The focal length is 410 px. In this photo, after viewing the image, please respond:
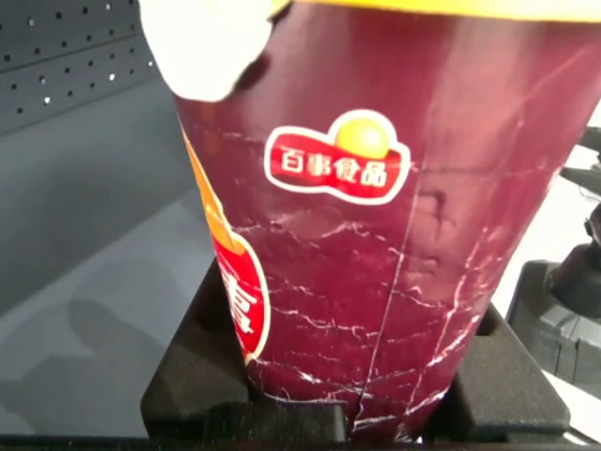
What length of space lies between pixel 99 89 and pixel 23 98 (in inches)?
3.07

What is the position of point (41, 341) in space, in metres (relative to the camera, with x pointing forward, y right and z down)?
(0.256, -0.163, 0.073)

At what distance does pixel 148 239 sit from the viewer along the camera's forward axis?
1.084 feet

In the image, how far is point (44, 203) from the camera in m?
0.324

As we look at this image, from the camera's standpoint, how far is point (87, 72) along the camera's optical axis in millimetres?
392

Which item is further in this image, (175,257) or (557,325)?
(557,325)

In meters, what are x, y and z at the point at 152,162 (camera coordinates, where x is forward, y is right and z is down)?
(0.389, -0.140, -0.060)

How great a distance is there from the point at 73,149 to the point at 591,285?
22.19 inches

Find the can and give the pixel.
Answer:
(398, 214)

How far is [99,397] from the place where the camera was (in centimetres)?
24.2

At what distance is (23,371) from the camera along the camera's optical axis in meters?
0.240

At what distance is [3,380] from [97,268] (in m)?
0.091

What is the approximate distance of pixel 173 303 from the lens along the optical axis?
0.983ft

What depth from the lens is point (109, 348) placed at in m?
0.264

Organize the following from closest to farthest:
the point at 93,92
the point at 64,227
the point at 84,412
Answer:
the point at 84,412, the point at 64,227, the point at 93,92

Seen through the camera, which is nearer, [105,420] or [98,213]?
[105,420]

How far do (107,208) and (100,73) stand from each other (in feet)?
0.515

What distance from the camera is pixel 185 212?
1.185 feet
